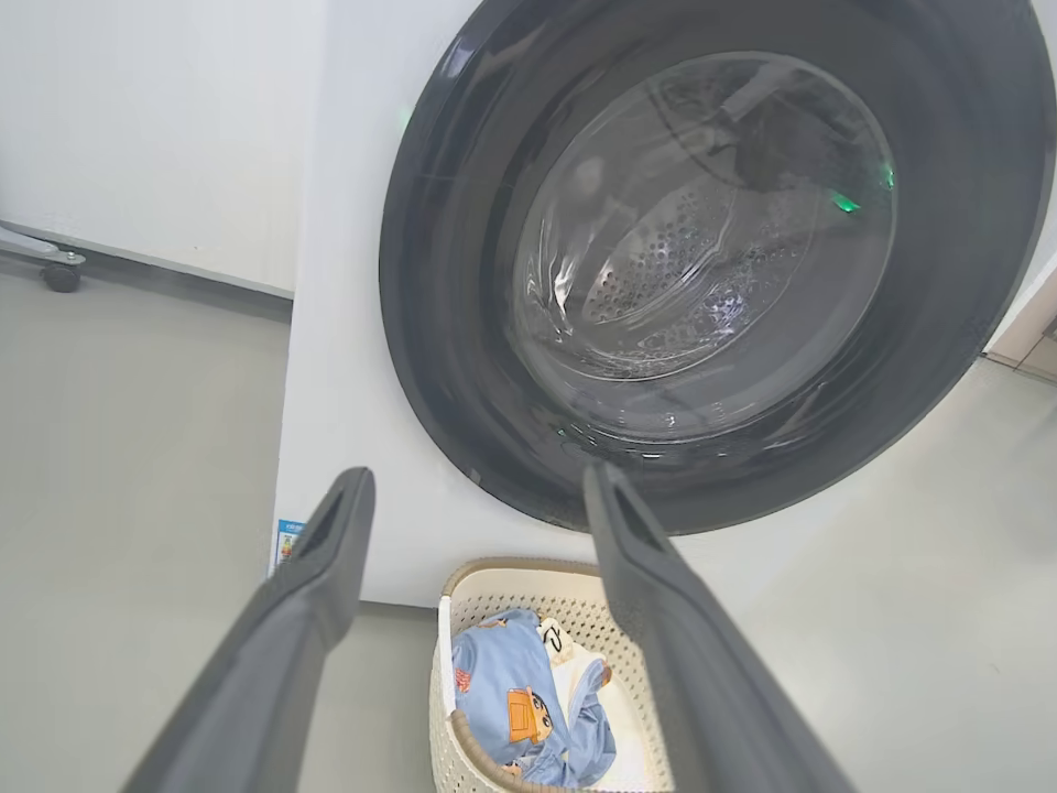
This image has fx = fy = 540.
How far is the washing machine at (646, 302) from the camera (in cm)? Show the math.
Actual size ~ 53.9 cm
Edges: (294, 302), (1011, 302)
Size in the image = 1011 - 294 = 717 px
Distance = focal length * actual size / size in the image = 540 * 53.9 / 717 = 40.6 cm
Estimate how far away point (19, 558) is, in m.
0.557
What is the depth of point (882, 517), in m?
1.204
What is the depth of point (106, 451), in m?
0.710
